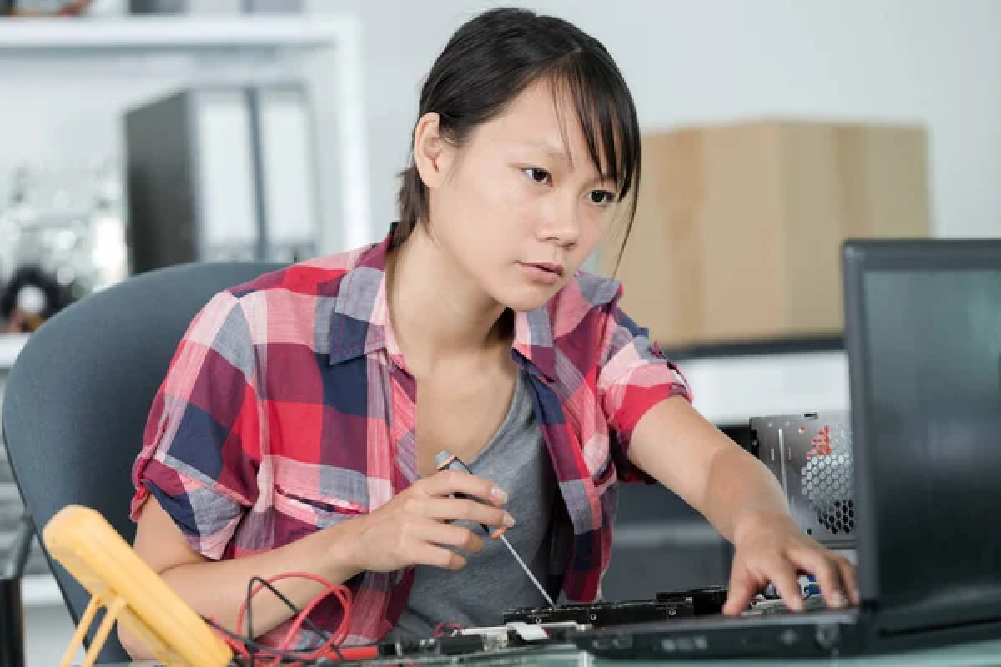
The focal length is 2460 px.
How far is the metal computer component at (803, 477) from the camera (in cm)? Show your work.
Opposite edges: (833, 410), (834, 549)
True size: about 11.2 cm
Size in pixels = sqrt((834 - 833)^2 + (549 - 410)^2) = 139 px
Distance from the camera = focal length * true size / size in pixels = 2460 * 11.2 / 139 = 198.2 cm
